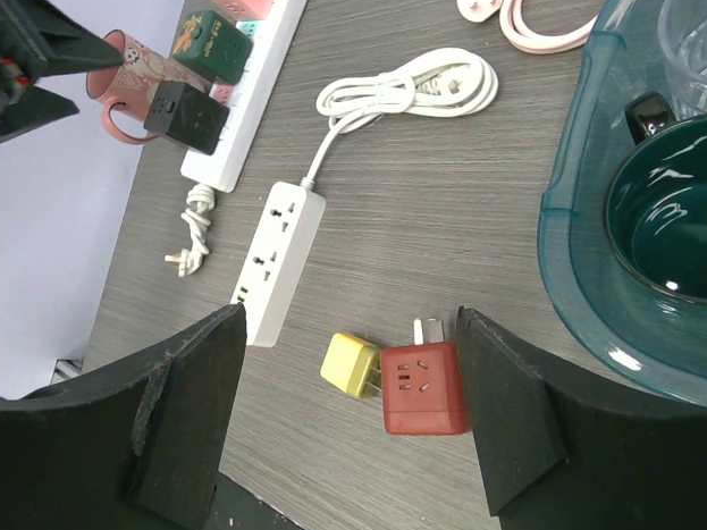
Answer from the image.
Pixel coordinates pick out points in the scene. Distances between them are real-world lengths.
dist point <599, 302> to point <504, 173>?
Best guess: 14.2 centimeters.
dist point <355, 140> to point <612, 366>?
Best guess: 30.6 centimeters.
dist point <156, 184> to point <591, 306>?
Best guess: 58.7 centimeters.
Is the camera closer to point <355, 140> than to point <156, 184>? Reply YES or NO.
YES
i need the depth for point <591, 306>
That's 21.4 centimeters.
